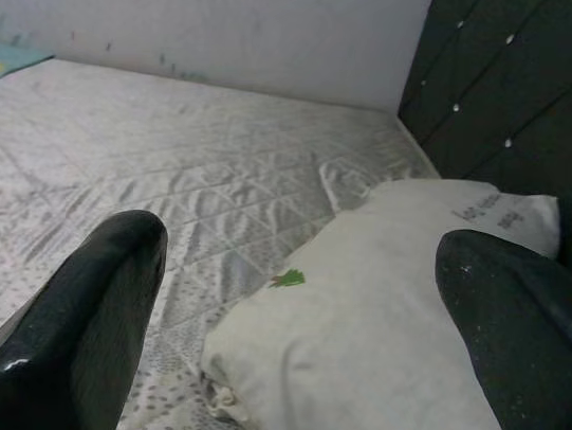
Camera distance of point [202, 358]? 470 millimeters
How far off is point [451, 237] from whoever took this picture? 101 millimeters
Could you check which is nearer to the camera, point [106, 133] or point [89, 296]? Point [89, 296]
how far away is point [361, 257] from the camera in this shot 495 millimeters
